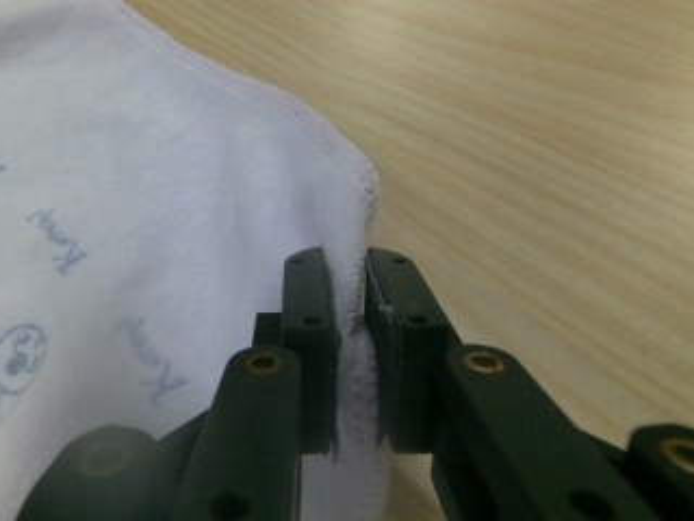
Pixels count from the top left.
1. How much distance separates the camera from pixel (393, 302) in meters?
0.084
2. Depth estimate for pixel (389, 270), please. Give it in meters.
0.096
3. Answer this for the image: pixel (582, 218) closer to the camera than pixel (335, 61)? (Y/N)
Y
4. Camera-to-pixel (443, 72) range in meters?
0.169
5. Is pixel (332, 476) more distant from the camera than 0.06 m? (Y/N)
Y
